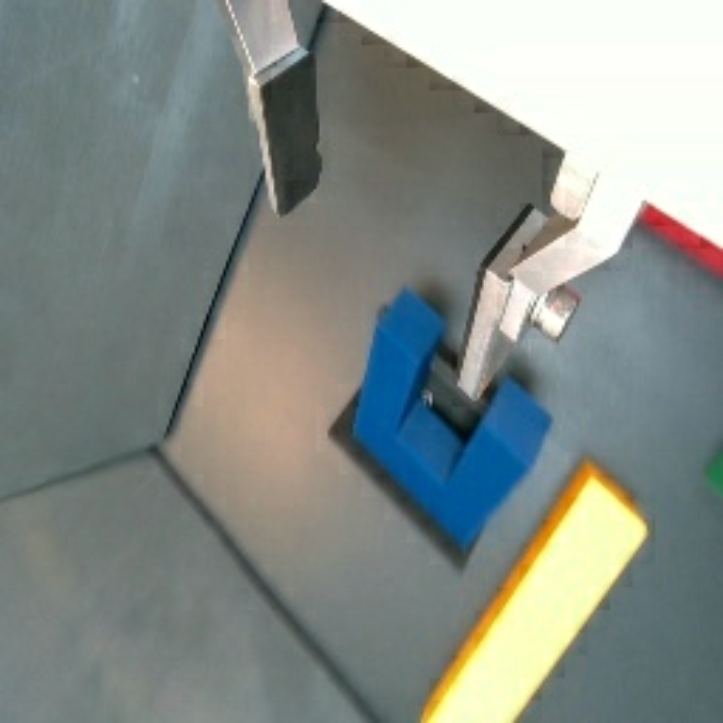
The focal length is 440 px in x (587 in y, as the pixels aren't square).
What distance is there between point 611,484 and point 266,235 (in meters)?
0.294

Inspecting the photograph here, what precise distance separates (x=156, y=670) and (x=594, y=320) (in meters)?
0.396

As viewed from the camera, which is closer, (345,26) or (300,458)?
(345,26)

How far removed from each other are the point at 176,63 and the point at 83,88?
0.220ft

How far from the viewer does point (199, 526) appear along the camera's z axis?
1.364 ft

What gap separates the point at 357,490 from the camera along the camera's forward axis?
14.31 inches

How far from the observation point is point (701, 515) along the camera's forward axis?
27.5 cm

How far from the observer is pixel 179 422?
430 millimetres

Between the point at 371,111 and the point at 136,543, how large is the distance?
1.150 feet

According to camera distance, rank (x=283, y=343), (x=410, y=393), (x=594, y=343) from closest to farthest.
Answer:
(x=410, y=393)
(x=594, y=343)
(x=283, y=343)

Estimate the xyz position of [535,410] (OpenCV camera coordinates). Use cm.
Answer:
(9.8, 2.0, 23.7)

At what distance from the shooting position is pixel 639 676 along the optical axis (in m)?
0.295

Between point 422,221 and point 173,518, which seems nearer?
point 422,221

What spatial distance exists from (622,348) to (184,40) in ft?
1.136

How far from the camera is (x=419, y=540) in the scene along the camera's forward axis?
0.346 metres

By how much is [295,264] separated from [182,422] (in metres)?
0.170

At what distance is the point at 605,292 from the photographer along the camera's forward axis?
286mm

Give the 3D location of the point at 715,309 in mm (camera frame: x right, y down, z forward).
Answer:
(220, -24, 265)

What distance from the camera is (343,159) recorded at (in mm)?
347

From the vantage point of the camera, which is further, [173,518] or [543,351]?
[173,518]

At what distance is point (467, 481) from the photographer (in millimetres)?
264

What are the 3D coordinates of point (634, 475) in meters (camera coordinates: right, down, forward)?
(0.185, 0.057, 0.287)

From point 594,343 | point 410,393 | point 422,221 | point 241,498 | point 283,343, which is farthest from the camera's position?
point 241,498
